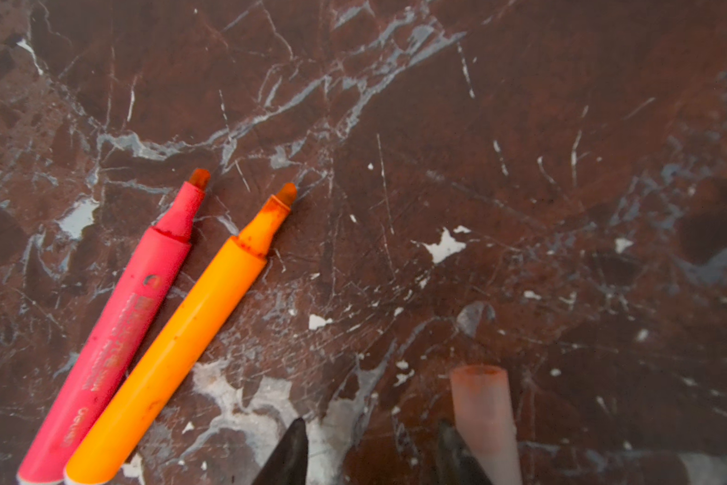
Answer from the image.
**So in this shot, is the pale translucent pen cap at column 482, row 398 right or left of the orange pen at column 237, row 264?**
right

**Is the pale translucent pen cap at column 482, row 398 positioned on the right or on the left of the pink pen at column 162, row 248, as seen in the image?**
right

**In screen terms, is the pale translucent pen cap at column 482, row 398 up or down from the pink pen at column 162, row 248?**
down

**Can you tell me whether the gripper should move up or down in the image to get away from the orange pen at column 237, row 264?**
down

